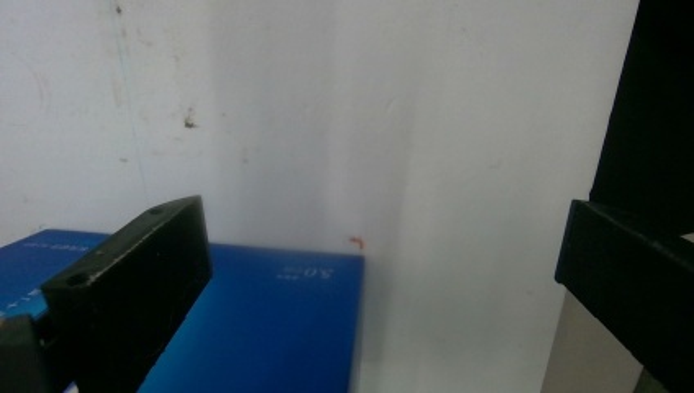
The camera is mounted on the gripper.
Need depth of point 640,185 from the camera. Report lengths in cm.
About 22.3 centimetres.
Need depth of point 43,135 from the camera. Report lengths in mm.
Roughly 245 millimetres.
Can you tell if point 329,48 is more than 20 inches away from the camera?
No.
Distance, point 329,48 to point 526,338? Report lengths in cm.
Best guess: 24.4 centimetres.
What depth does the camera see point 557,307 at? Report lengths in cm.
Around 24.9 centimetres.
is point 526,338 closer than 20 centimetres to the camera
No.
